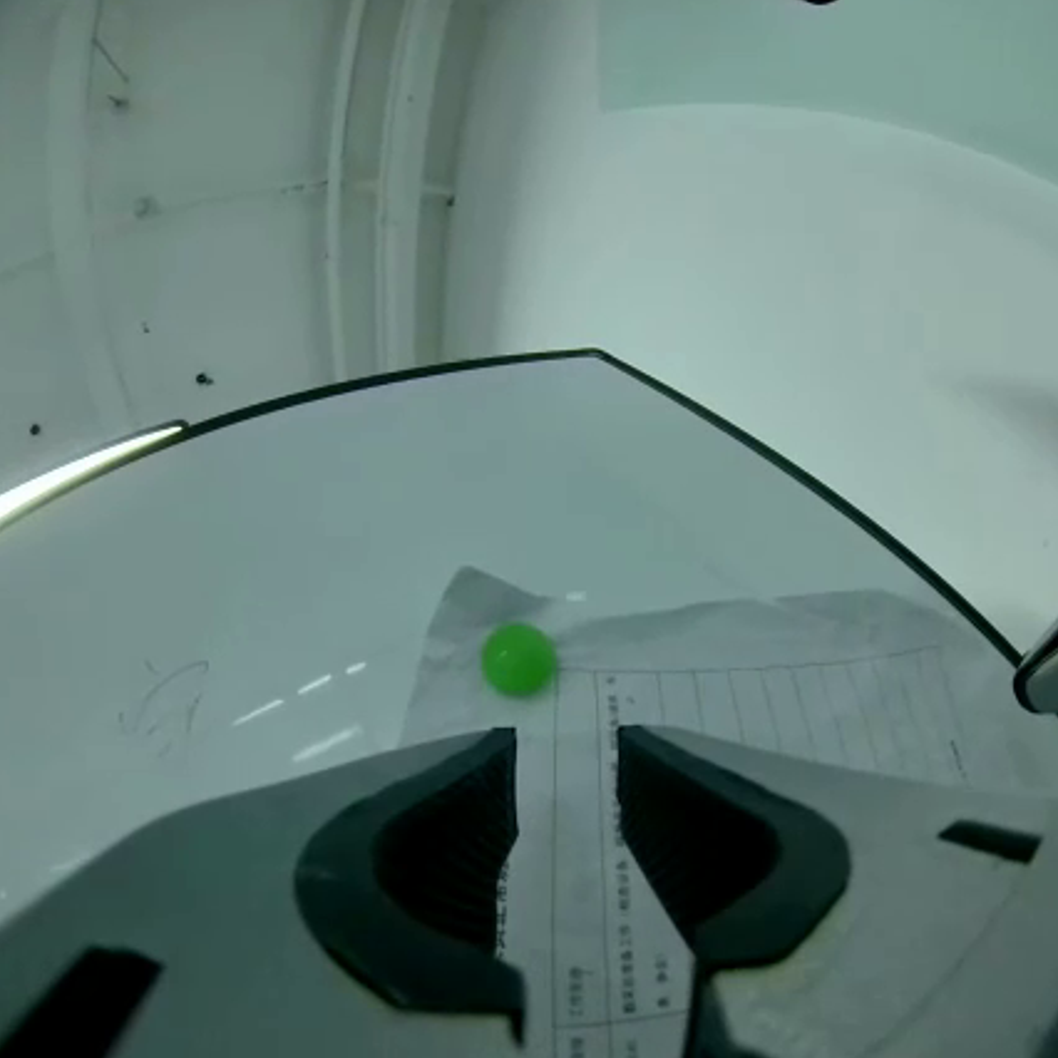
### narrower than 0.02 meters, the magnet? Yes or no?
No.

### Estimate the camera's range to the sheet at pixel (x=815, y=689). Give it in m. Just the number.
0.151

